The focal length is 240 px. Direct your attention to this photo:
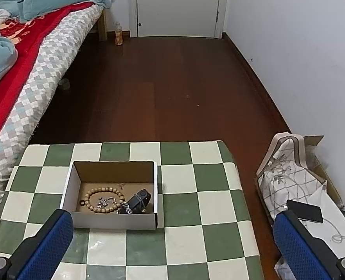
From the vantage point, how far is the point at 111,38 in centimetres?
225.7

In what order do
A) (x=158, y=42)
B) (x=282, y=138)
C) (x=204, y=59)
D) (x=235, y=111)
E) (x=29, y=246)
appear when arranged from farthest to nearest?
1. (x=158, y=42)
2. (x=204, y=59)
3. (x=235, y=111)
4. (x=282, y=138)
5. (x=29, y=246)

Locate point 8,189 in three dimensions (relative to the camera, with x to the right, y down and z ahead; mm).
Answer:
(-411, 123, 494)

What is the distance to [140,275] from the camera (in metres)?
0.391

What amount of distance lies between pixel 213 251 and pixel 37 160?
1.600ft

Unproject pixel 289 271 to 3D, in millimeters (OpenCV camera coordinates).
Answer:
(424, 475, 700)

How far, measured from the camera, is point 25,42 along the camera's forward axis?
3.458 feet

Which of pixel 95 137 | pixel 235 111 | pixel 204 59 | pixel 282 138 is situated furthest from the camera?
pixel 204 59

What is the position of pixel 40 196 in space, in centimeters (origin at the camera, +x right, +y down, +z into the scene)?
(-31.1, 13.1, 49.5)

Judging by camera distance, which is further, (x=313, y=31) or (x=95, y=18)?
(x=95, y=18)

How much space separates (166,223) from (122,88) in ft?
4.293

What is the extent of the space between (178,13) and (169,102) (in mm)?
1200

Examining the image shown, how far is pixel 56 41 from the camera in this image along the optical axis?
1.081 metres

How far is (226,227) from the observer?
0.471 m

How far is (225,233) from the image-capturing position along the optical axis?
1.507 feet

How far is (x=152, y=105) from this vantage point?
58.82 inches

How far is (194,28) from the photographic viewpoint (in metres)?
2.291

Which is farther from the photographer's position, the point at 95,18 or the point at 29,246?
the point at 95,18

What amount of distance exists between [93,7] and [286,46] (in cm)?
140.4

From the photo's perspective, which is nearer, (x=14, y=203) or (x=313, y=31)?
(x=14, y=203)

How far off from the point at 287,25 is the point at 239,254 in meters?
1.272

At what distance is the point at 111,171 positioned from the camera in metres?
0.507

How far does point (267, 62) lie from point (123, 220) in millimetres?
1465
